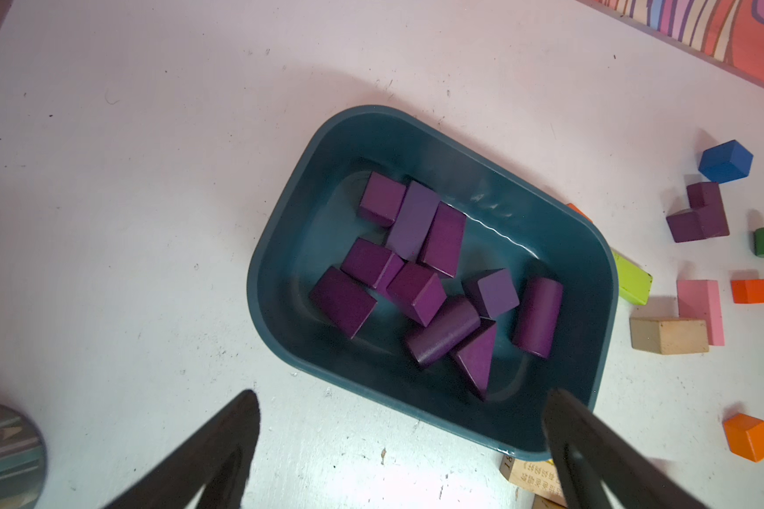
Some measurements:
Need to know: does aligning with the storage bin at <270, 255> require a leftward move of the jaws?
yep
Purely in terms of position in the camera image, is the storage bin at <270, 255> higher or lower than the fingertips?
higher
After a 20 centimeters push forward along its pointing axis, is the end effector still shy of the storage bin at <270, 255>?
nope
